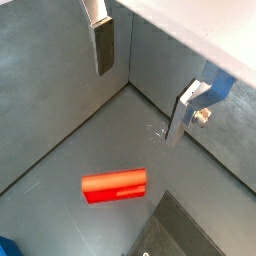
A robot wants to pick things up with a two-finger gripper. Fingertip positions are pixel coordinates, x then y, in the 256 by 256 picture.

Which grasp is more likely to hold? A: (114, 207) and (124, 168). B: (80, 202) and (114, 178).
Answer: A

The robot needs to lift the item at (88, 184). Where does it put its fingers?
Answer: [[97, 217], [127, 163]]

